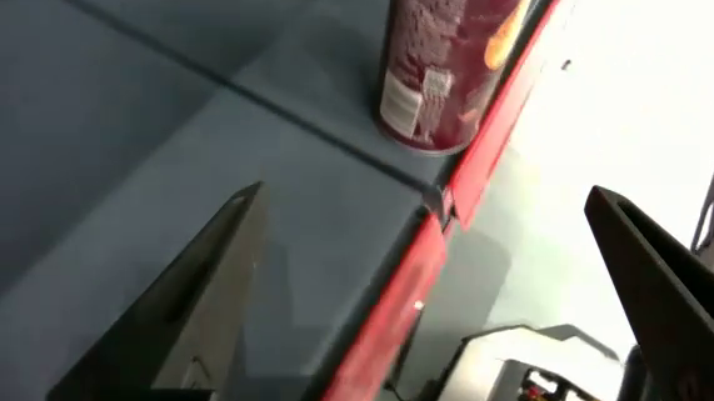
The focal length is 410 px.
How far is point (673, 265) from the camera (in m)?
0.097
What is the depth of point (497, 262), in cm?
126.6
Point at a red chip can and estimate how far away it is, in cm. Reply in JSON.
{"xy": [454, 28], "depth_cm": 16.8}
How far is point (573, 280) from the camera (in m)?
1.282
